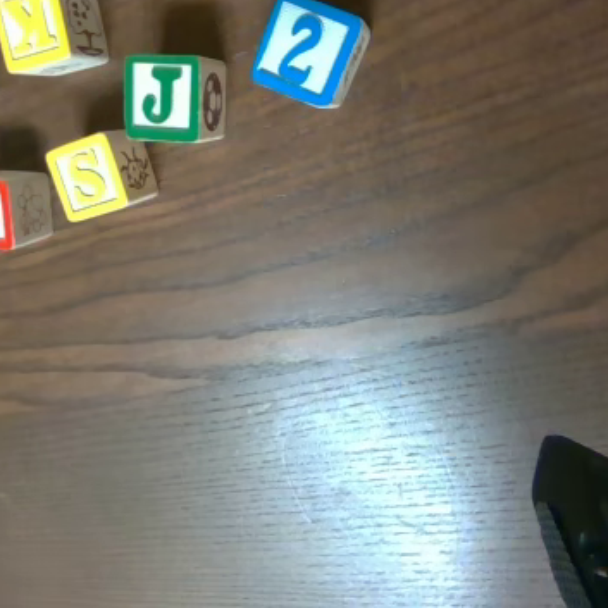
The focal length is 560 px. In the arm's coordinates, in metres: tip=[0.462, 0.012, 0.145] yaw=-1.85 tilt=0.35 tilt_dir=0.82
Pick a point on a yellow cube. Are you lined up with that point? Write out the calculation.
Yellow cube: at (50, 28)
Going straight down, the gripper lands at: (344, 286)
Offset right in the image ≈ -0.109 m
Offset up in the image ≈ 0.099 m
Image right, in the arm's axes = (cos(yaw), sin(yaw)) = (cos(-1.85), sin(-1.85)) = (-0.276, -0.961)
Image up, in the arm's axes = (-sin(yaw), cos(yaw)) = (0.961, -0.276)
Move = offset right * image right + offset up * image up = -0.109 * (-0.276, -0.961) + 0.099 * (0.961, -0.276) = (0.125, 0.077) m
New position = tip + move = (0.462, 0.012) + (0.125, 0.077) = (0.587, 0.089) m
Distance to move = sqrt(0.125^2 + 0.077^2) = 0.147 m
Lined up (within 0.02 m)? 0.147 >= 0.02, so no
